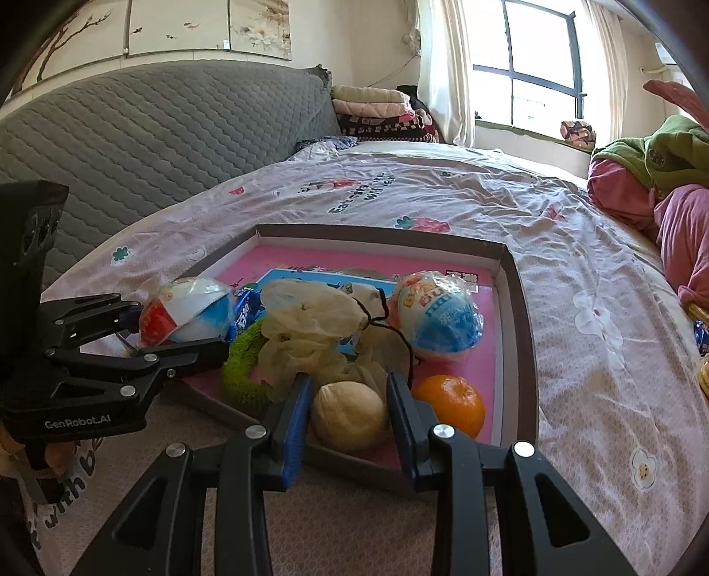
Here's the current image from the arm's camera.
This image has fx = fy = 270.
Question: What's the camera depth reading for point 514,177? Answer in a sentence.
Answer: From the lens, point 514,177 is about 57.1 cm away.

Question: What's the camera depth reading for point 346,134? Answer in a sentence.
Answer: From the lens, point 346,134 is about 158.5 cm away.

Question: What's the camera depth reading for point 220,364? Answer in a sentence.
Answer: From the lens, point 220,364 is about 14.2 cm away.

Question: What's the camera depth reading for point 307,125? Answer in a sentence.
Answer: From the lens, point 307,125 is about 121.6 cm away.

Question: What's the camera depth reading for point 577,385? Answer in a sentence.
Answer: From the lens, point 577,385 is about 13.2 cm away.

Question: What's the camera depth reading for point 503,225? Answer in a sentence.
Answer: From the lens, point 503,225 is about 34.8 cm away.

